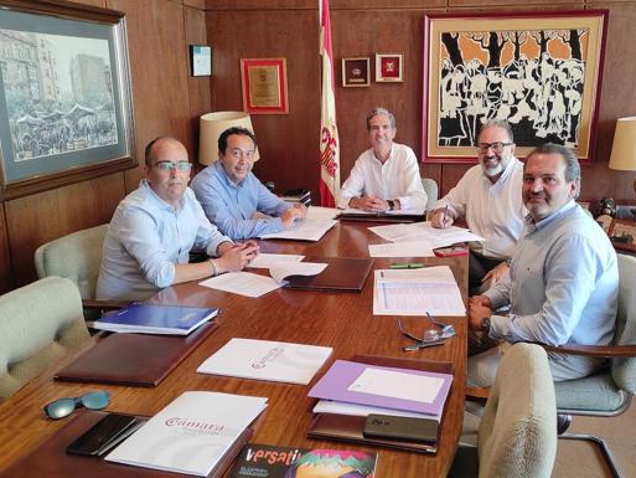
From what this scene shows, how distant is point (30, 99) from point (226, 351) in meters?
1.83

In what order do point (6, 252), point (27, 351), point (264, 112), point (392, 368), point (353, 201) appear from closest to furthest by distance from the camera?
point (392, 368) < point (27, 351) < point (6, 252) < point (353, 201) < point (264, 112)

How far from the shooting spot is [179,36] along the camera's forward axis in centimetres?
396

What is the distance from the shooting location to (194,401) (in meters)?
1.18

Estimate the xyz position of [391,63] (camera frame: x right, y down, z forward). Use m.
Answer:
(0.51, -1.22, 4.09)

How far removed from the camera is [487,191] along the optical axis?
285 centimetres

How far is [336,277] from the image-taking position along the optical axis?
1979 millimetres

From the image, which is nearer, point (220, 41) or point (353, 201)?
point (353, 201)

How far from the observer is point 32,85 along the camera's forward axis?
265 centimetres

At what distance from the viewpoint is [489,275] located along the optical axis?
259 cm

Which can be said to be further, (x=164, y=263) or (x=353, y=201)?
(x=353, y=201)

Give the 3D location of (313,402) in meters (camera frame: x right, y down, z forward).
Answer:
(-0.01, 0.33, 1.19)

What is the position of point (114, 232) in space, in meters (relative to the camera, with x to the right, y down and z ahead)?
(-0.74, -0.02, 2.16)

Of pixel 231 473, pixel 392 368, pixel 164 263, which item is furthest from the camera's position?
pixel 164 263

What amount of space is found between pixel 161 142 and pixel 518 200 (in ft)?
5.37

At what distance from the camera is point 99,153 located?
313 centimetres

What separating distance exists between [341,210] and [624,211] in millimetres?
2051

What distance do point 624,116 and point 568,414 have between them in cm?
276

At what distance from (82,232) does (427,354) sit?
1.63 m

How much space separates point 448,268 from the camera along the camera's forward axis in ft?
6.79

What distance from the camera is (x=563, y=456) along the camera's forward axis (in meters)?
2.34

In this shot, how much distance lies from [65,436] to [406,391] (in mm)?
650

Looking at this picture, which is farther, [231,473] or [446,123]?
[446,123]
